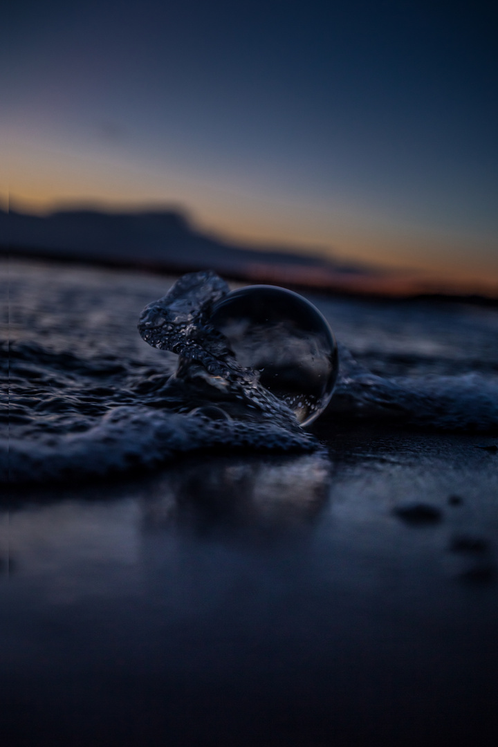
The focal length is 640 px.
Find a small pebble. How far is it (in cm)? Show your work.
Location: (419, 513)
Opposite edges: (393, 512), (442, 515)
Span in pixels = sqrt((442 - 393)**2 + (515 - 512)**2) = 49 px
True span ~ 2.0 cm
Distance = focal length * true span / span in pixels = 640 * 2.0 / 49 = 26.1 cm
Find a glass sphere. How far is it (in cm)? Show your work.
Location: (281, 345)
Opposite edges: (235, 291), (329, 400)
Span in pixels = sqrt((329 - 235)**2 + (400 - 291)**2) = 144 px
True span ~ 8.7 cm
Distance = focal length * true span / span in pixels = 640 * 8.7 / 144 = 38.7 cm
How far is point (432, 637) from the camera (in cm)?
18.9
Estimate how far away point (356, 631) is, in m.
0.189
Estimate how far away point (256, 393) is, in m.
0.380
